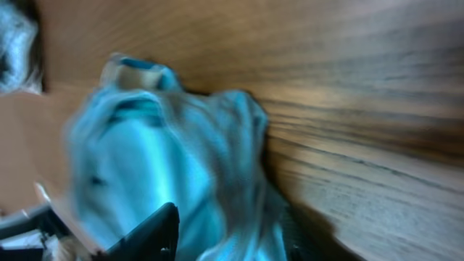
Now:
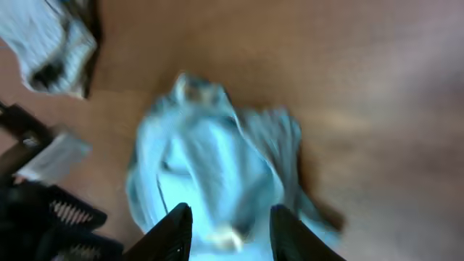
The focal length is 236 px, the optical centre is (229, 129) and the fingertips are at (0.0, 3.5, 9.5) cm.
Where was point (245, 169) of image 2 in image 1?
[181, 180]
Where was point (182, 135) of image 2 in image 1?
[99, 138]
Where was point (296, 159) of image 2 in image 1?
[260, 153]
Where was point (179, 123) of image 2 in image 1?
[94, 123]
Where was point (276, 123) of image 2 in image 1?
[227, 109]
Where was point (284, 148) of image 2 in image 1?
[239, 142]
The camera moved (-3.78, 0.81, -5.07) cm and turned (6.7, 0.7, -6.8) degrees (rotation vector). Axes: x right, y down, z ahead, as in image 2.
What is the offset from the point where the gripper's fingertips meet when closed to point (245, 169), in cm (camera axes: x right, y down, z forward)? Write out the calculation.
Match in image 1: (181, 180)
Lens distortion: small
With the camera's turn undone = (181, 180) rotated by (-6.7, -0.7, 6.8) degrees = (169, 203)
Shift in x = 169 − 245 = -76 px
Pixels from centre = 169 − 229 = -60 px
Depth = (focal length × move right − pixels from centre × move ahead) ÷ shift = (236 × (-3.78) − (-60) × (-5.07)) ÷ (-76) = (-892.08 − 304.2) ÷ (-76) = -1196.28 ÷ (-76) = 15.7 cm
Right of the camera = (x − centre x) × depth ÷ focal length = (245 − 229) × 15.7 ÷ 236 = 1.1 cm
Down from the camera = (y − centre y) × depth ÷ focal length = (169 − 129) × 15.7 ÷ 236 = 2.7 cm
From the fingertips = (right, down, depth) − fingertips = (1.1, 2.7, 15.7) − (0.0, 3.5, 9.5) = (1.1, -0.8, 6.2) cm
Between the fingers? no
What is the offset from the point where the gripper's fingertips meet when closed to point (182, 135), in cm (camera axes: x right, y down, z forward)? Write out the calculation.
Match in image 1: (99, 138)
Lens distortion: small
With the camera's turn undone = (99, 138) rotated by (-6.7, -0.7, 6.8) degrees = (92, 150)
Shift in x = 92 − 182 = -90 px
Pixels from centre = 92 − 229 = -137 px
Depth = (focal length × move right − pixels from centre × move ahead) ÷ shift = (236 × (-3.78) − (-137) × (-5.07)) ÷ (-90) = (-892.08 − 694.59) ÷ (-90) = -1586.67 ÷ (-90) = 17.6 cm
Right of the camera = (x − centre x) × depth ÷ focal length = (182 − 229) × 17.6 ÷ 236 = -3.5 cm
Down from the camera = (y − centre y) × depth ÷ focal length = (135 − 129) × 17.6 ÷ 236 = 0.4 cm
From the fingertips = (right, down, depth) − fingertips = (-3.5, 0.4, 17.6) − (0.0, 3.5, 9.5) = (-3.5, -3.1, 8.1) cm
Between the fingers? no
